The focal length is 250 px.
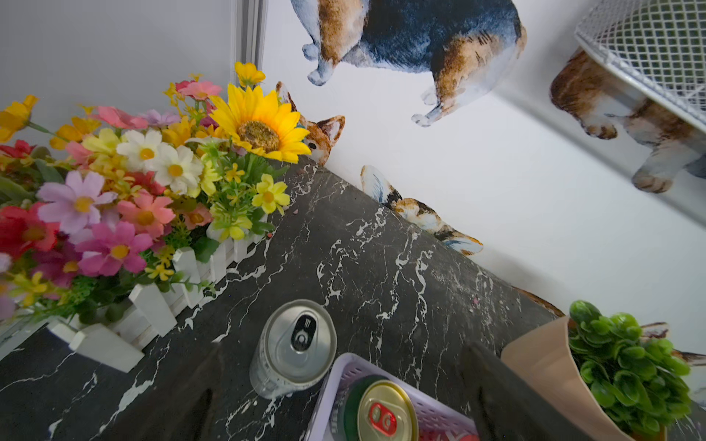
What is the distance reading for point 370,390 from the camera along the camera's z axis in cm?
20.9

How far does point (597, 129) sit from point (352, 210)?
36.7 cm

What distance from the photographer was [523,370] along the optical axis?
351 millimetres

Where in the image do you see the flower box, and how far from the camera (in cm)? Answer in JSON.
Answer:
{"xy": [113, 228], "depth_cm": 14.3}

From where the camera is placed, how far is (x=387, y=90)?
39.9 cm

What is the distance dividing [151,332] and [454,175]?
47.4 centimetres

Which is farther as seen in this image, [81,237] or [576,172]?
[576,172]

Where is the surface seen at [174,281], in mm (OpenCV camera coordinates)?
(-150, 54, 217)

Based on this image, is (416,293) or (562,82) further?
(416,293)

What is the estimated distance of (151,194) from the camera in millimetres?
173

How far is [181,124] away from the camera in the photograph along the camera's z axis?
0.198m

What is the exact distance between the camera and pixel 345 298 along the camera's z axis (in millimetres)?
368

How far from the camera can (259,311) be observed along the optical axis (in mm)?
318

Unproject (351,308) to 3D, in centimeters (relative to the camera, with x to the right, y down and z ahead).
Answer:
(0.9, 12.8, 36.4)

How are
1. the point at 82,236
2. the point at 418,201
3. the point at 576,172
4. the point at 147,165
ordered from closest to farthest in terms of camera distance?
the point at 82,236, the point at 147,165, the point at 576,172, the point at 418,201

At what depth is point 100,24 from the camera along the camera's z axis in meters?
0.227

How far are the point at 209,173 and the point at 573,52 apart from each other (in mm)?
419

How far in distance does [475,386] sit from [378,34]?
40.4cm
